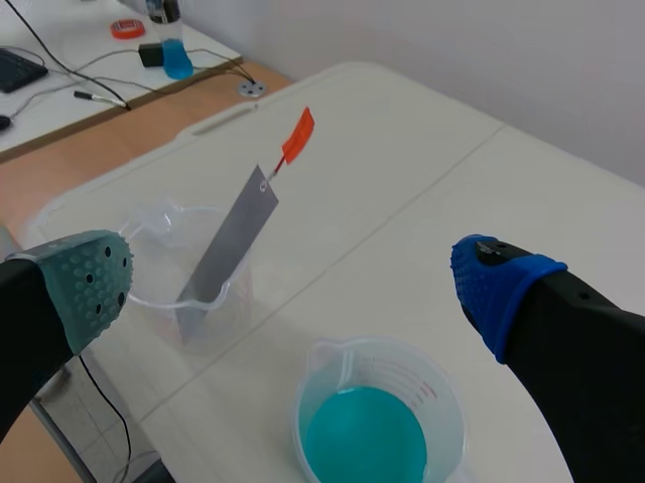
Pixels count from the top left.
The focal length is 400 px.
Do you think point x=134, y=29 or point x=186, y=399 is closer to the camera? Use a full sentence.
The nearer to the camera, of point x=134, y=29 and point x=186, y=399, is point x=186, y=399.
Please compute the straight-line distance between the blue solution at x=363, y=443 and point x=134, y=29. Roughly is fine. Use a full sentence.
The 3D distance between the blue solution at x=363, y=443 and point x=134, y=29 comes to 126 cm.
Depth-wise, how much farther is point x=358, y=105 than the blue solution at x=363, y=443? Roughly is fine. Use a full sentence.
Relative to the camera, point x=358, y=105 is deeper than the blue solution at x=363, y=443 by 29 cm.
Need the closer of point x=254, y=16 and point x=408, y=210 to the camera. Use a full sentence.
Comparing how far point x=254, y=16 and point x=408, y=210 are from the camera, the nearer is point x=408, y=210.
